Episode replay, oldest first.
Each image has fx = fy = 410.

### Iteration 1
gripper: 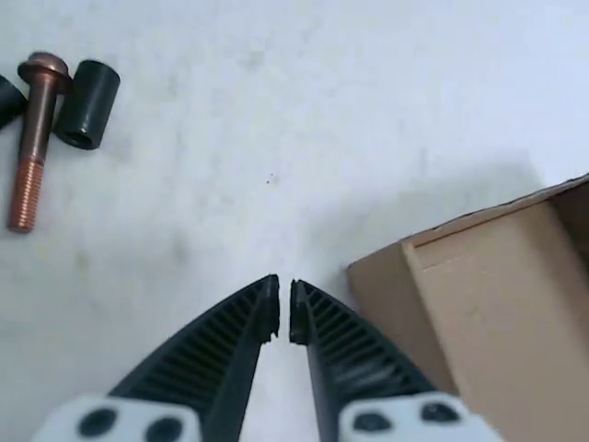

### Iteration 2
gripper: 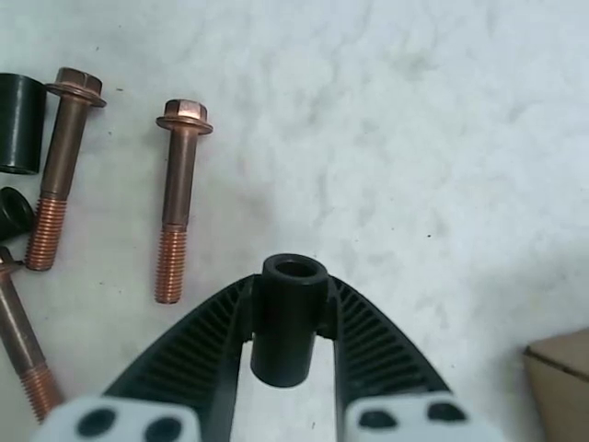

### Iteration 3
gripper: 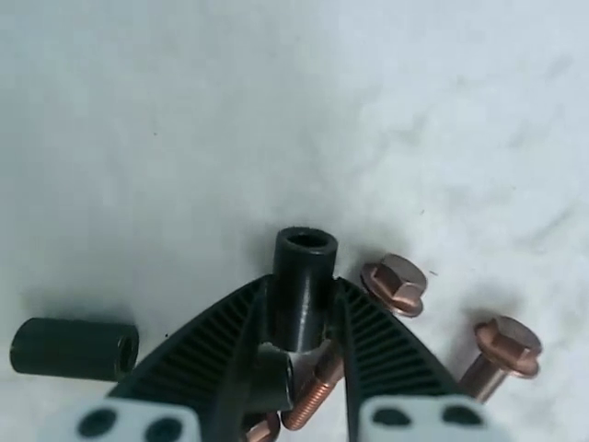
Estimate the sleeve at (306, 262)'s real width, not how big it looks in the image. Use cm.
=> approx. 1.6 centimetres
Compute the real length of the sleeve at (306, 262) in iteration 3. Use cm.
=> approx. 3.6 centimetres
